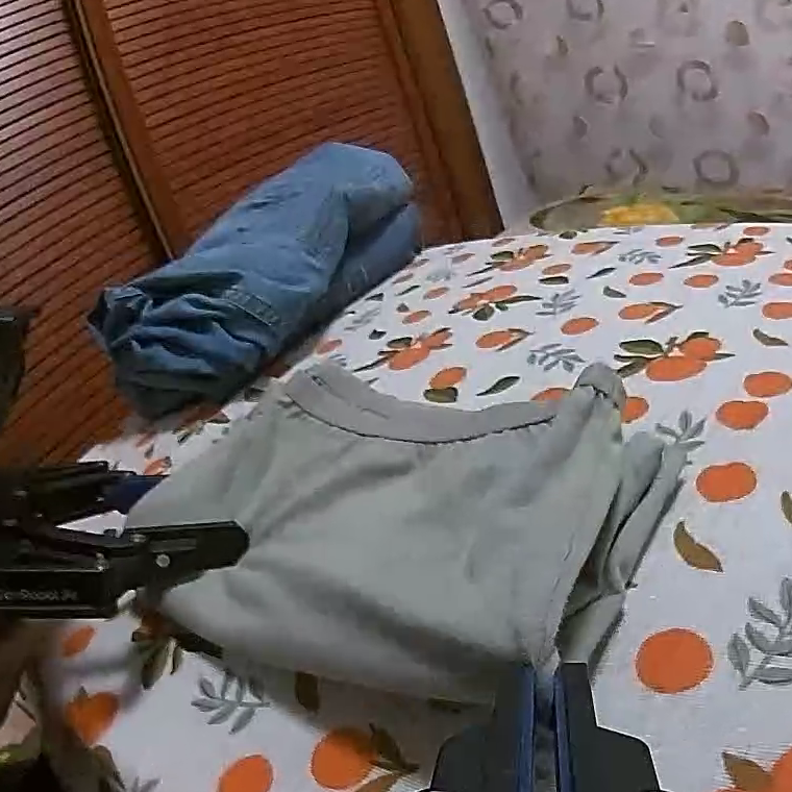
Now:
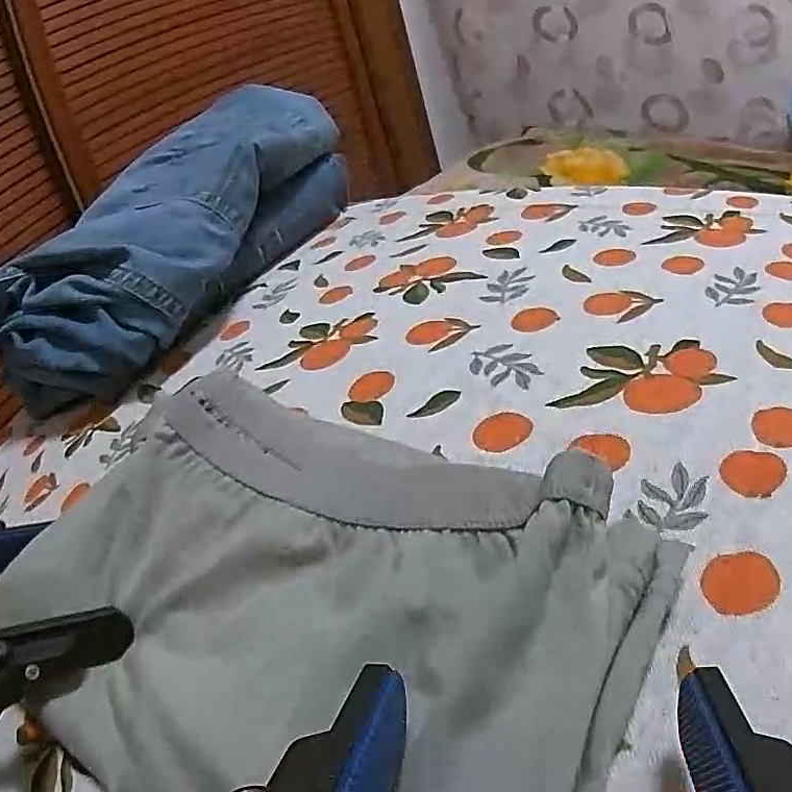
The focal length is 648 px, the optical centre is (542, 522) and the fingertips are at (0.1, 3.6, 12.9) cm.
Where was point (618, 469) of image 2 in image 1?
[638, 417]
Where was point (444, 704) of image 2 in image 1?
[490, 529]
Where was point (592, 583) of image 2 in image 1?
[611, 440]
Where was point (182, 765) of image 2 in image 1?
[298, 609]
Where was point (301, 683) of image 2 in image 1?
[387, 550]
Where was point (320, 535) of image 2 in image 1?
[408, 454]
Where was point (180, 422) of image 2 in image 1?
[296, 393]
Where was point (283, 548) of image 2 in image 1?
[379, 465]
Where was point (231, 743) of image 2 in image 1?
[330, 594]
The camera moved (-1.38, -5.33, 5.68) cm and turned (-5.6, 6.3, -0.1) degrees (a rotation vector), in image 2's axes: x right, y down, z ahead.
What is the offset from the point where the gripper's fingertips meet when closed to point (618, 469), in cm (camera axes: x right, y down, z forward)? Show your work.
Same point in image 1: (638, 417)
Lens distortion: small
Corrected for the turn = (638, 417) rotated by (5.6, -6.3, 0.1) degrees = (567, 352)
Parallax in y = 352 - 469 = -117 px
Pixels from centre = 352 - 522 = -170 px
Depth = (focal length * move down - pixels from centre * move ahead) / parallax = (648 * (-5.33) - (-170) * 5.68) / (-117) = (-3453.84 - (-965.6)) / (-117) = -2488.24 / (-117) = 21.3 cm
Right of the camera = (x - centre x) * depth / focal length = (618 - 542) * 21.3 / 648 = 2.5 cm
Down from the camera = (y - centre y) * depth / focal length = (469 - 522) * 21.3 / 648 = -1.7 cm
From the fingertips = (right, down, depth) - fingertips = (2.5, -1.7, 21.3) - (0.1, 3.6, 12.9) = (2.4, -5.3, 8.4) cm
Between the fingers? no
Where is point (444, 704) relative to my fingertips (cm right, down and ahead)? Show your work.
Same point in image 1: (490, 529)
Lens distortion: small
Corrected for the turn = (490, 529) rotated by (5.6, -6.3, 0.1) degrees = (417, 465)
Parallax in y = 465 - 704 = -239 px
Pixels from centre = 465 - 522 = -57 px
Depth = (focal length * move down - pixels from centre * move ahead) / parallax = (648 * (-5.33) - (-57) * 5.68) / (-239) = (-3453.84 - (-323.76)) / (-239) = -3130.08 / (-239) = 13.1 cm
Right of the camera = (x - centre x) * depth / focal length = (444 - 542) * 13.1 / 648 = -2.0 cm
Down from the camera = (y - centre y) * depth / focal length = (704 - 522) * 13.1 / 648 = 3.7 cm
From the fingertips = (right, down, depth) - fingertips = (-2.0, 3.7, 13.1) - (0.1, 3.6, 12.9) = (-2.1, 0.1, 0.2) cm
Between the fingers? maybe
